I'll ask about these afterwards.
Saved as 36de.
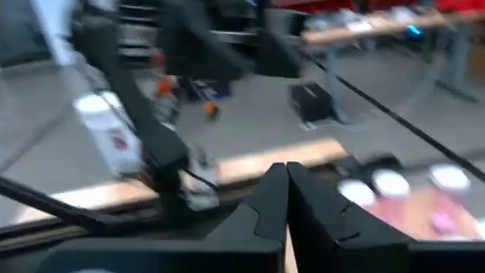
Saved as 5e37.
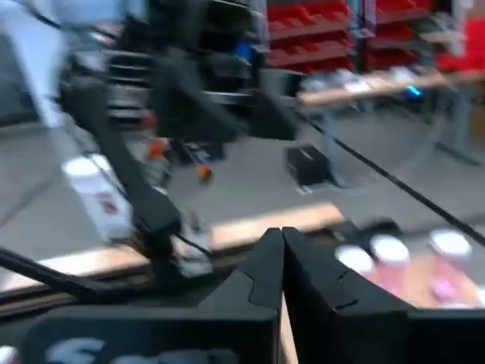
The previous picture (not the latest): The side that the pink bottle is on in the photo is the right.
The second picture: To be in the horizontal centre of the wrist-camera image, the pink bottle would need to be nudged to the left.
